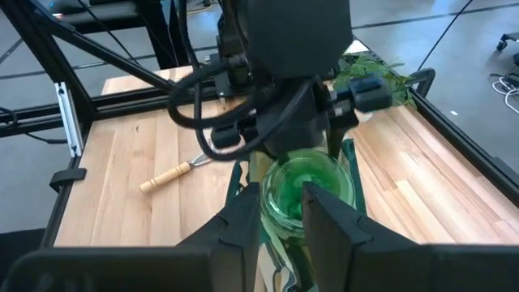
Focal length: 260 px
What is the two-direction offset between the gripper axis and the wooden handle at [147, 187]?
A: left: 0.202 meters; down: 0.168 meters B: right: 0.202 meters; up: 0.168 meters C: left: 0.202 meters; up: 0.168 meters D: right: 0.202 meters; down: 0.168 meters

A

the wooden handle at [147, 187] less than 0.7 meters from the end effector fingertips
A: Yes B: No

A

